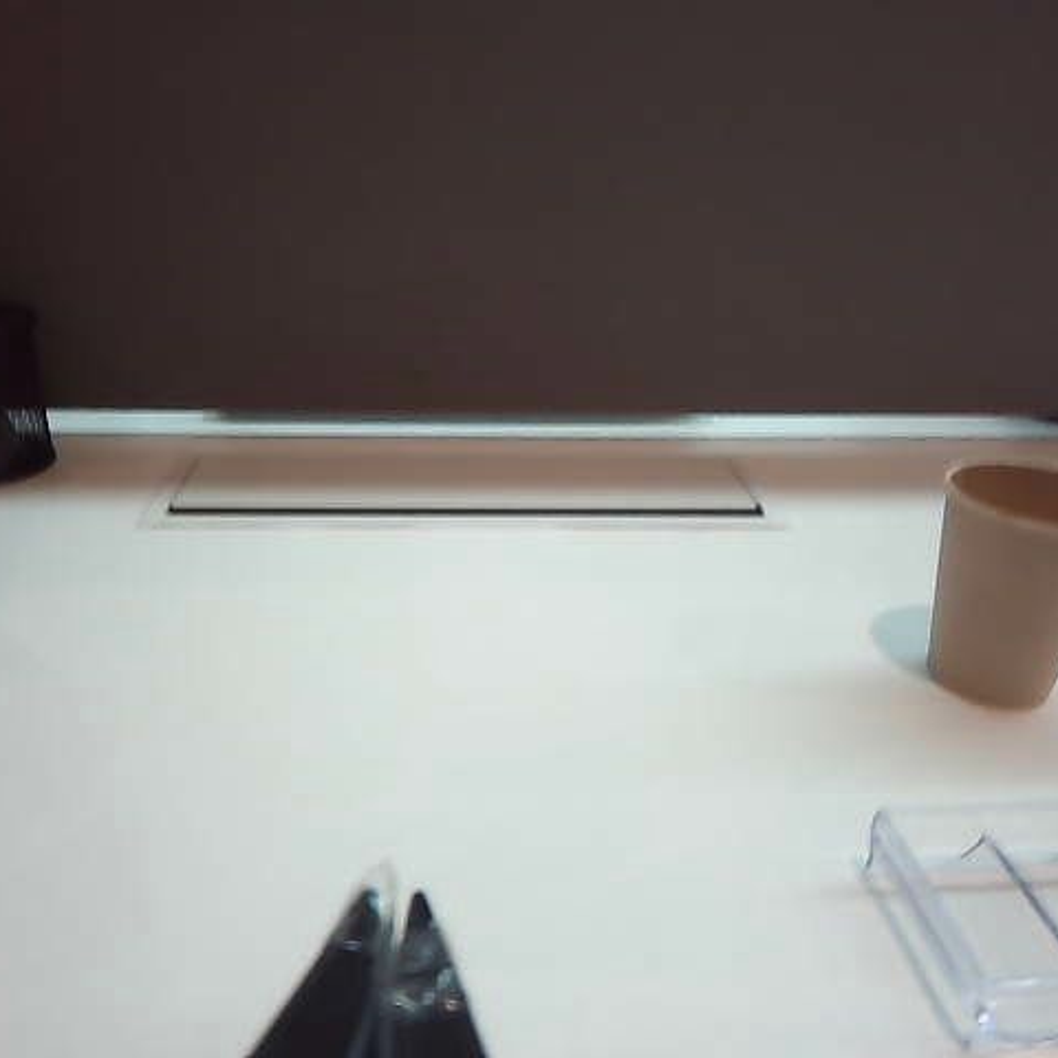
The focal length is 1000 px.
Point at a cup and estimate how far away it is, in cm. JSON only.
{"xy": [1032, 534], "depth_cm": 39.8}
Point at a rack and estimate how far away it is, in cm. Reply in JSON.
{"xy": [1037, 942], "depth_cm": 32.3}
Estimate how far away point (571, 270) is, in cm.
66.8
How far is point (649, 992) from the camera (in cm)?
30.7
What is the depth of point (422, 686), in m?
0.447
